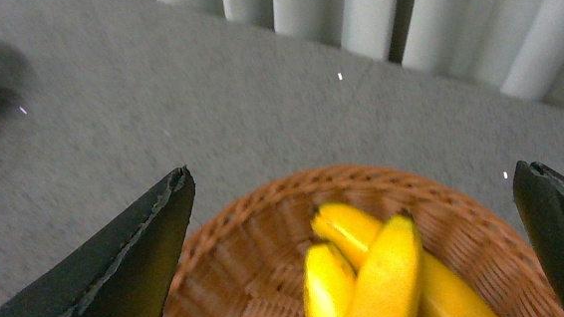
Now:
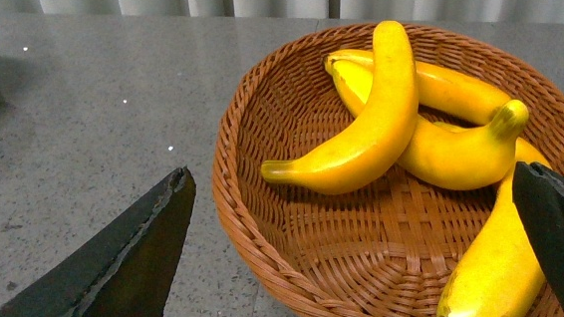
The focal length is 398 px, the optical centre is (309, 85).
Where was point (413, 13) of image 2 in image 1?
[505, 79]
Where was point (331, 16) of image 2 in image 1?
[391, 58]
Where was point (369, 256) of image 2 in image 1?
out of view
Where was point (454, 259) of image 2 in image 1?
out of view
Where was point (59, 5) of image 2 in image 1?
out of view
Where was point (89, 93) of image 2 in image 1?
[62, 143]
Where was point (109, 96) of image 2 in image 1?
[78, 156]
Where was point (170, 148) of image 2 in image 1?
hidden
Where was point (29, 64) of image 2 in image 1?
[31, 71]
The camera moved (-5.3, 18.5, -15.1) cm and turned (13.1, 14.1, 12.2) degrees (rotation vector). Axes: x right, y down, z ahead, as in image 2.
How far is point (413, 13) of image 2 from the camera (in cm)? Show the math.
In image 1: (505, 79)
Lens distortion: small
With the camera's turn undone = (505, 79) rotated by (-13.1, -14.1, -12.2) degrees = (400, 139)
Disparity in y = 139 − 13 = 126 px
Pixels from centre = 139 − 85 = 54 px
Depth = (focal length × move down − pixels from centre × move ahead) / disparity = (398 × 18.5 − 54 × (-15.1)) / 126 = (7363 − (-815.4)) / 126 = 8178.4 / 126 = 64.9 cm
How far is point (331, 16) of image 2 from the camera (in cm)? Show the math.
In image 1: (391, 58)
Lens distortion: small
With the camera's turn undone = (391, 58) rotated by (-13.1, -14.1, -12.2) degrees = (295, 143)
Disparity in y = 143 − 16 = 127 px
Pixels from centre = 143 − 85 = 58 px
Depth = (focal length × move down − pixels from centre × move ahead) / disparity = (398 × 18.5 − 58 × (-15.1)) / 127 = (7363 − (-875.8)) / 127 = 8238.8 / 127 = 64.9 cm
